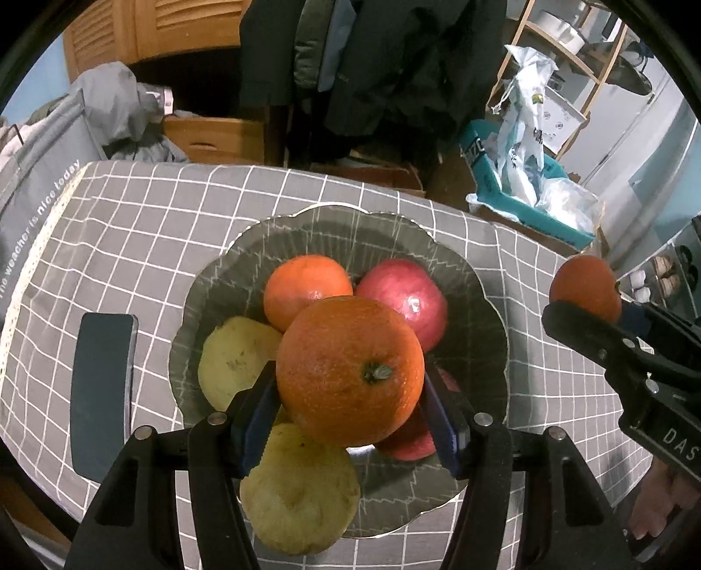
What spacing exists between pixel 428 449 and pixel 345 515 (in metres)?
0.062

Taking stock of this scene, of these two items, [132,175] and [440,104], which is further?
[440,104]

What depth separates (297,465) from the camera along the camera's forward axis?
0.105 meters

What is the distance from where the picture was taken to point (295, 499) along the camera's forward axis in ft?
0.301

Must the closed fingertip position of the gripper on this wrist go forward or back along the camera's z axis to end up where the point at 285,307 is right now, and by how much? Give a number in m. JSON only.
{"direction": "forward", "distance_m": 0.045}

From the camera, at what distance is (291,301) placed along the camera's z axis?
17.4cm

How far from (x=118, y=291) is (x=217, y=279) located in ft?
0.427

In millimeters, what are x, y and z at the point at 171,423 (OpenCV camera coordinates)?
(-143, 103, 165)

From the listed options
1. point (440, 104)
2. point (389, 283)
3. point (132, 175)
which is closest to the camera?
point (389, 283)

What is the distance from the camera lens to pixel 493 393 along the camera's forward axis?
0.172 meters

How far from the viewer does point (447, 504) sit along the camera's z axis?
0.165m

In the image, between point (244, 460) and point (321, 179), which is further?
point (321, 179)

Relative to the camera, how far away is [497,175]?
455 millimetres

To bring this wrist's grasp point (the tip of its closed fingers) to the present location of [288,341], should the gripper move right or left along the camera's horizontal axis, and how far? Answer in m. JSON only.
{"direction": "left", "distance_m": 0.022}

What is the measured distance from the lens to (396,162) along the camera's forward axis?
2.317ft

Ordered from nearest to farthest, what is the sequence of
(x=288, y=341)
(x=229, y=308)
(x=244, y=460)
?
(x=244, y=460), (x=288, y=341), (x=229, y=308)

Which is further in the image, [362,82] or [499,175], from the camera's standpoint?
[499,175]

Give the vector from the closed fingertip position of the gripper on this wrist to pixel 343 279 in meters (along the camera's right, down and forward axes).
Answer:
(-0.003, -0.046, 0.056)

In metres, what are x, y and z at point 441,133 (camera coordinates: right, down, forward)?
(0.196, -0.341, 0.467)

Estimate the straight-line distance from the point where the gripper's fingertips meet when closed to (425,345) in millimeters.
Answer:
65

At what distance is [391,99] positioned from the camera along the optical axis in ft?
1.430

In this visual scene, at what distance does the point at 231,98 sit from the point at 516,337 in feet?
2.835

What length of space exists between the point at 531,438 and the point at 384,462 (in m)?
0.151

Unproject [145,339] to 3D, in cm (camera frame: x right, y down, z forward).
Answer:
(-18.1, 3.8, 18.8)

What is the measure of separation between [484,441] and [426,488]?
6.36 inches

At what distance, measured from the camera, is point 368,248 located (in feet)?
0.820
